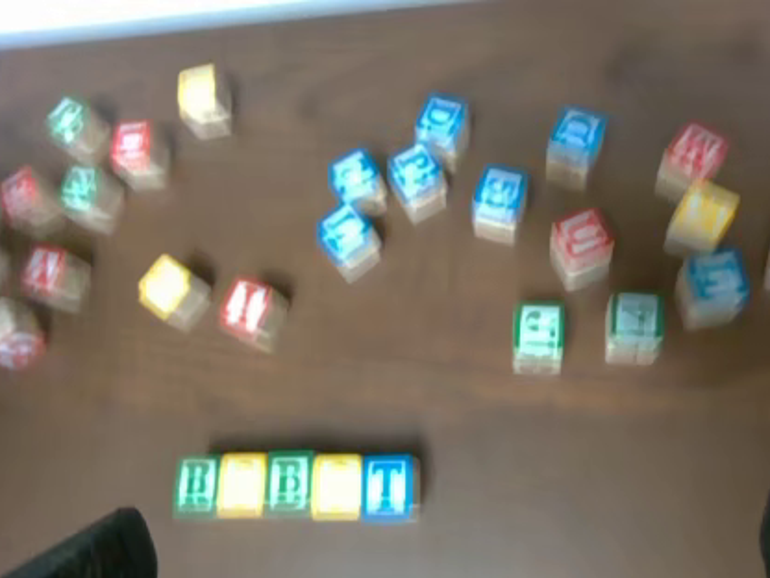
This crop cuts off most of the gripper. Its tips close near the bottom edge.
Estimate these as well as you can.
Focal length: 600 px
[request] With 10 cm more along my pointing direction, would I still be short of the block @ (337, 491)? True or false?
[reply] true
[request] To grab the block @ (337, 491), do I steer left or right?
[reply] Easy: left.
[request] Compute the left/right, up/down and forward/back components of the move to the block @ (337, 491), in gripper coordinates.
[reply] Move 6.2 cm to the left, 16.3 cm down and 21.2 cm forward.
